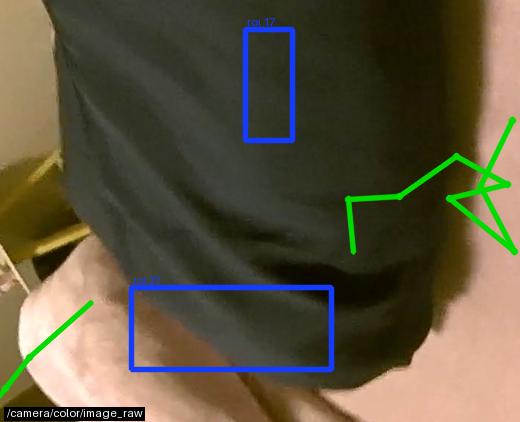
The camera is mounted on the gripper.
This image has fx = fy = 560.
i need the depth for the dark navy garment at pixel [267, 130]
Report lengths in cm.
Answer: 15.8 centimetres
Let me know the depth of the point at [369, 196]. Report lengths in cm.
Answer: 17.1 centimetres
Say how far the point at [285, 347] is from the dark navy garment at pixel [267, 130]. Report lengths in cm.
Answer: 9.7 centimetres
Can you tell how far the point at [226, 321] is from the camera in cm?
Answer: 22.1 centimetres
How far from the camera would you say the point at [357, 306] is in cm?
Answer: 20.6 centimetres
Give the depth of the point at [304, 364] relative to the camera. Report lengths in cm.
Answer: 21.9 centimetres
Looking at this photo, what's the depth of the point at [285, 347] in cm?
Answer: 21.6 centimetres
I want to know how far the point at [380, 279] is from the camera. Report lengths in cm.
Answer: 21.0 centimetres
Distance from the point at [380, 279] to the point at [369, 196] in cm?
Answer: 5.2 centimetres
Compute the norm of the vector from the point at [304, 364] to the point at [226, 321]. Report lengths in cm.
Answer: 3.5 centimetres
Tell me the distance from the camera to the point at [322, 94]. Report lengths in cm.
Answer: 15.1 centimetres
